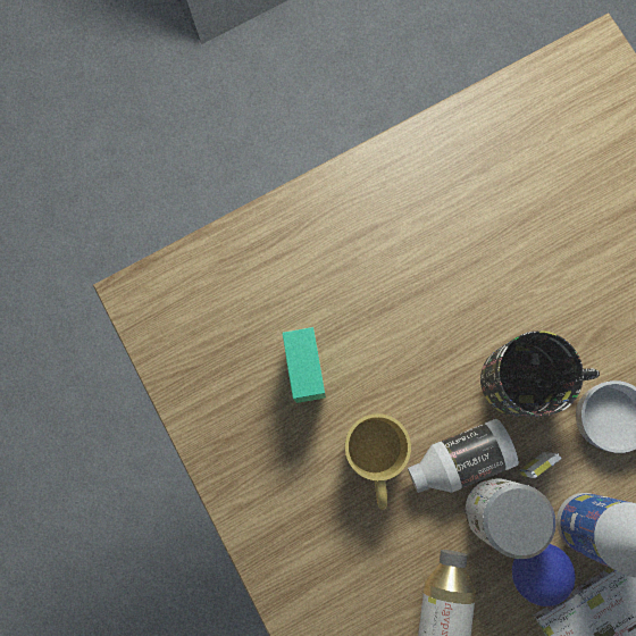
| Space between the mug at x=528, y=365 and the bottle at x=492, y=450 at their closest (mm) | 13 |
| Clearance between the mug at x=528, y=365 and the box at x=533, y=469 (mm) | 45 |
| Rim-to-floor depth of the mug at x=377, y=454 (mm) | 74 |
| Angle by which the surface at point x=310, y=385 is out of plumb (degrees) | 90 |
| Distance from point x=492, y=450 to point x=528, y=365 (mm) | 127 |
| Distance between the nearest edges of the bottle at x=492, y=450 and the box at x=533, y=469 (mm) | 11 |
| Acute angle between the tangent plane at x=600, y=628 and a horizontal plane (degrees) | 0 |
